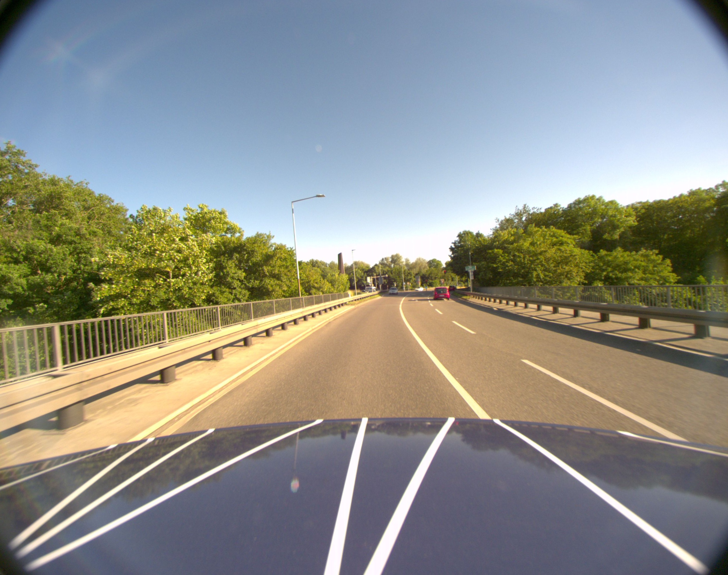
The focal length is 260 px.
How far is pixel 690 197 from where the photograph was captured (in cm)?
4305

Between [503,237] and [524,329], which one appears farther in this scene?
[503,237]

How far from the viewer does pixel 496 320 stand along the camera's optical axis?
1096 centimetres

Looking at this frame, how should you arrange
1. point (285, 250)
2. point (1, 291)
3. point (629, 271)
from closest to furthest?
point (285, 250), point (1, 291), point (629, 271)

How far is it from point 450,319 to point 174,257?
1570 centimetres

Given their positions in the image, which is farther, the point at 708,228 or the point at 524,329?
the point at 708,228

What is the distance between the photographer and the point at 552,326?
9.17 metres

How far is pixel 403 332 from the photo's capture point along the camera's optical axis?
8.67 m

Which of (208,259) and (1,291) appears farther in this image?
(1,291)

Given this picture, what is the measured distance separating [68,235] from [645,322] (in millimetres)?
40476

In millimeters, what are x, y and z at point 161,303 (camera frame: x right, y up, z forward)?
(-12211, -798, 15344)

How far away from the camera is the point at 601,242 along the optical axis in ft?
157

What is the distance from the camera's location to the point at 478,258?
40319 mm

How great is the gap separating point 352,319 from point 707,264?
2208 inches

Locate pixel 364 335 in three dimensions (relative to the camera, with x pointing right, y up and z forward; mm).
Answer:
(-17, -1584, 8978)

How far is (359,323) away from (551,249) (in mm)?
32558

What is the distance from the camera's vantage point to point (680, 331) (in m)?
6.84

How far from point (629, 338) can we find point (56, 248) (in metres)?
37.3

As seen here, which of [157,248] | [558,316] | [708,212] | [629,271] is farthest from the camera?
[708,212]

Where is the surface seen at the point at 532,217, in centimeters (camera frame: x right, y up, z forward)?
(3251, 1426, 4989)

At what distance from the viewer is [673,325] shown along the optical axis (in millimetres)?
7432

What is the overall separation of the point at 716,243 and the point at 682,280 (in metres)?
8.70

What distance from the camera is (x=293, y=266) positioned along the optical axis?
21.8m
